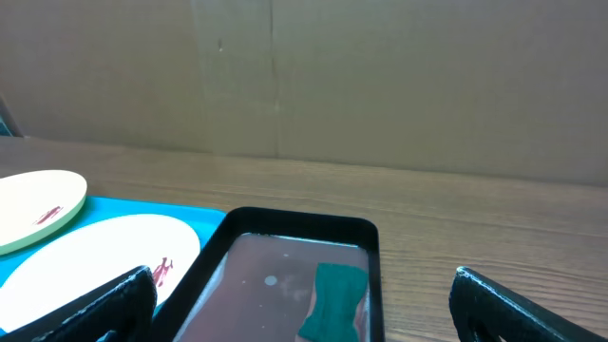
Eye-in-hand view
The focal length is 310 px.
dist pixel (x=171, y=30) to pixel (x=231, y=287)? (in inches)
19.4 inches.

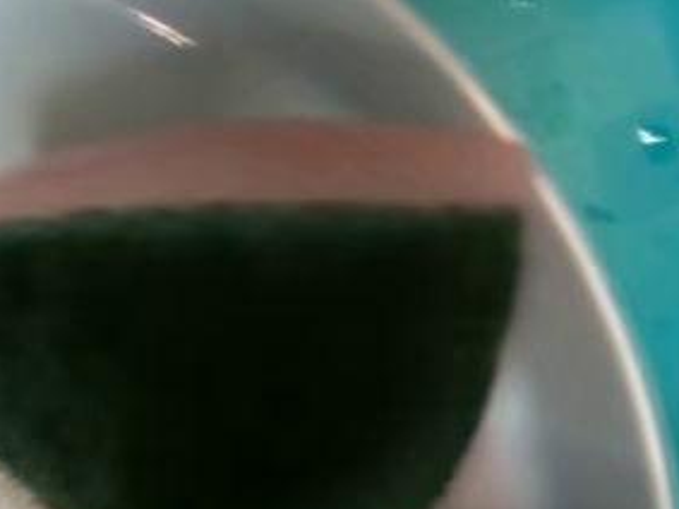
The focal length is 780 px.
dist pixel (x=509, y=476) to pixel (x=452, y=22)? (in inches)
2.2 inches.

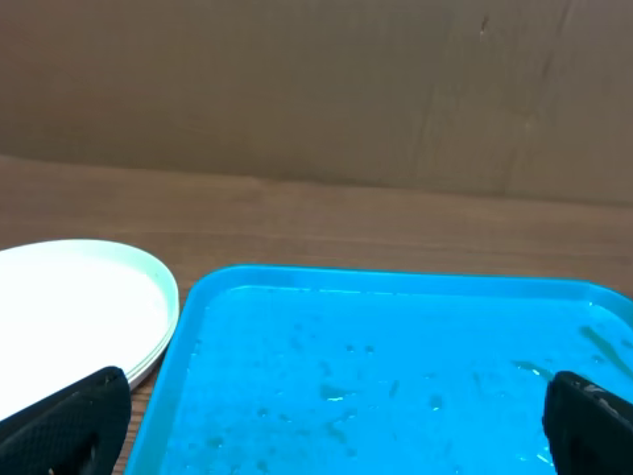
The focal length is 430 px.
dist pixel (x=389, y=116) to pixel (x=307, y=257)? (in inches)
9.7 inches.

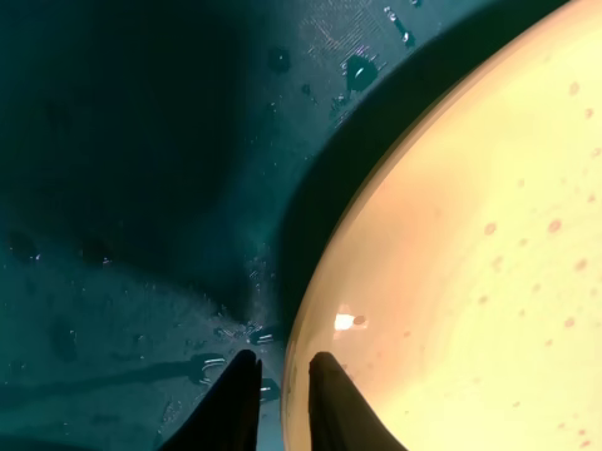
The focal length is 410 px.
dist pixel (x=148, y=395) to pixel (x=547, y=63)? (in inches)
5.0 inches.

